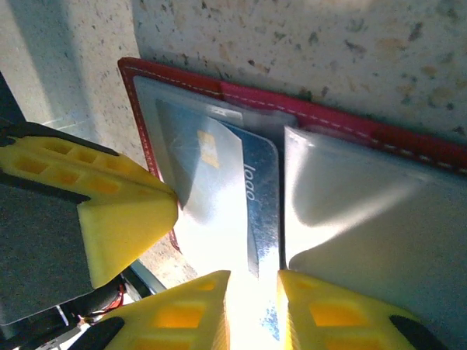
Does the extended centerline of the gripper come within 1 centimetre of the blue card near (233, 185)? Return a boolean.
false

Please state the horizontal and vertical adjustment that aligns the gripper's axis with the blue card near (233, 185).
left by 0.6 cm and up by 2.8 cm

